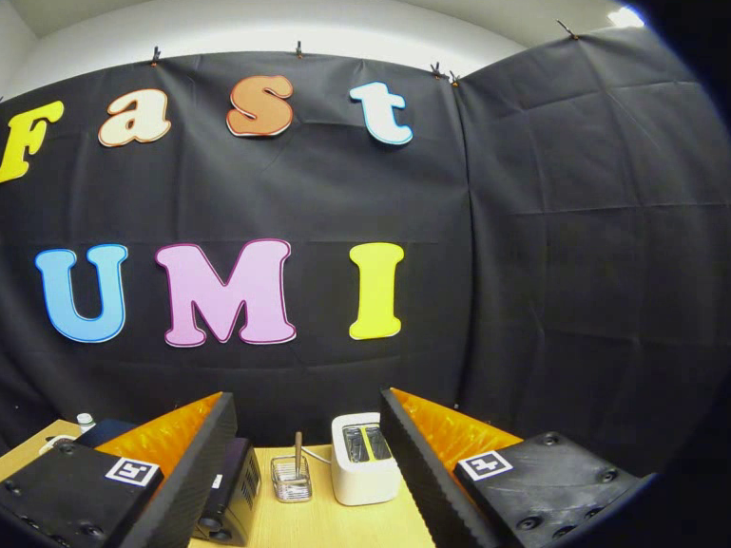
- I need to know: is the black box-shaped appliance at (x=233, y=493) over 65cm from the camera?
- No.
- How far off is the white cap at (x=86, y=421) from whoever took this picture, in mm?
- 412mm.
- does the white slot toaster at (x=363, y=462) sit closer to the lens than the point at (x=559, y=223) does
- Yes.
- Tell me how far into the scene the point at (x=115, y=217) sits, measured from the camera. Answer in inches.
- 24.6in.
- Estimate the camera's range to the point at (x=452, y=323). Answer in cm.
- 100.9cm.
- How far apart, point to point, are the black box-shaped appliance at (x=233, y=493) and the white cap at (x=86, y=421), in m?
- 0.453m.
